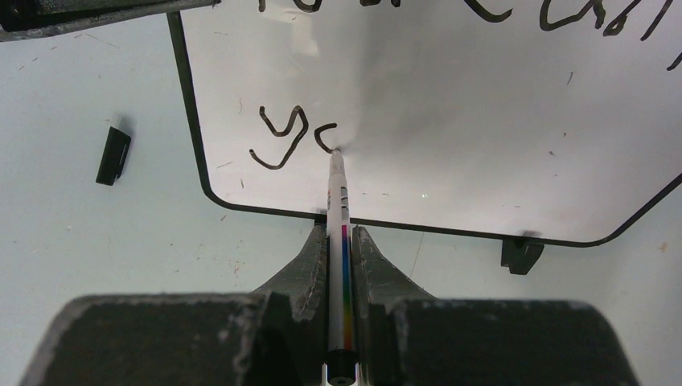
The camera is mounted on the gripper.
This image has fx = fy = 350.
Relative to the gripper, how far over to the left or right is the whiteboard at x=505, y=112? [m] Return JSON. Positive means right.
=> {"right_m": 0.085}
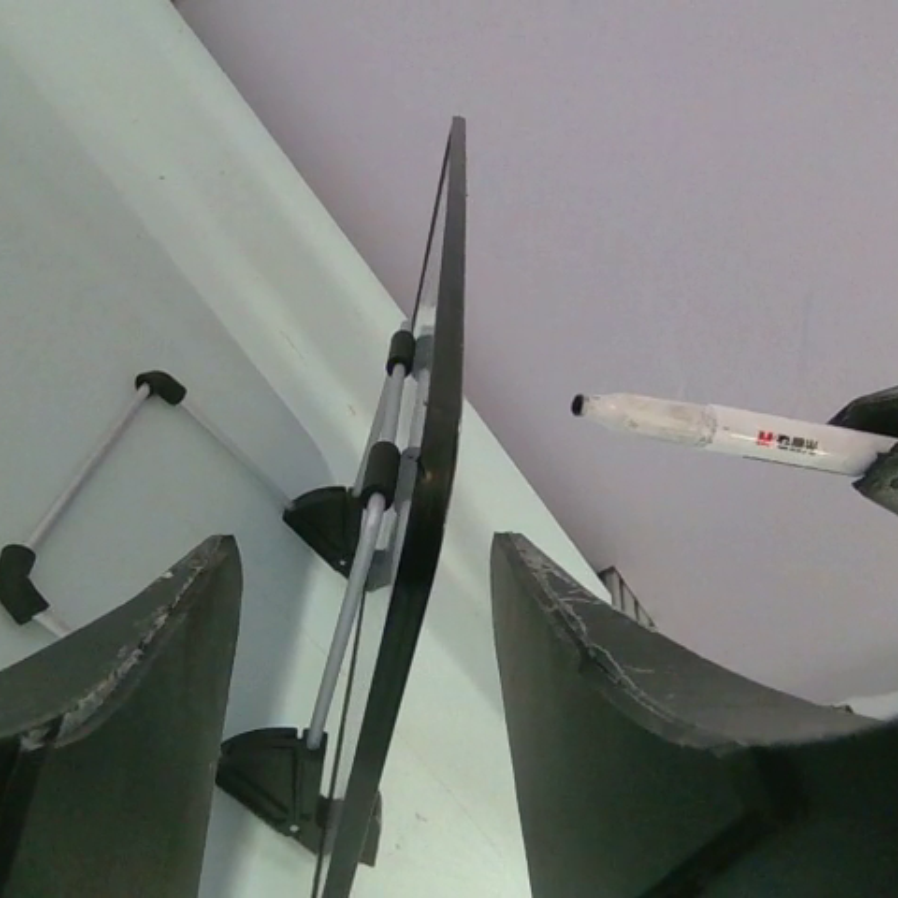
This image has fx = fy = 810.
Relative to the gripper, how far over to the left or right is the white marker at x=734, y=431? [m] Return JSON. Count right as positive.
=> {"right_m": 0.077}
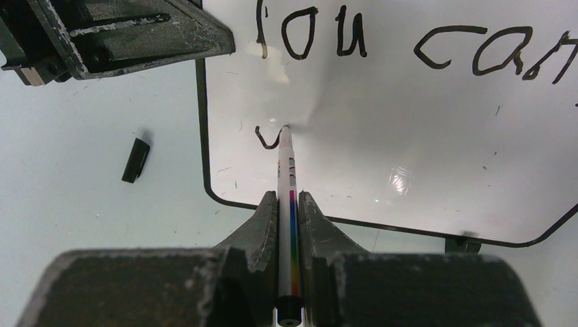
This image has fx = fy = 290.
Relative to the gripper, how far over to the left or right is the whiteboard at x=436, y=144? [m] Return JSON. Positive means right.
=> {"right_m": 0.100}
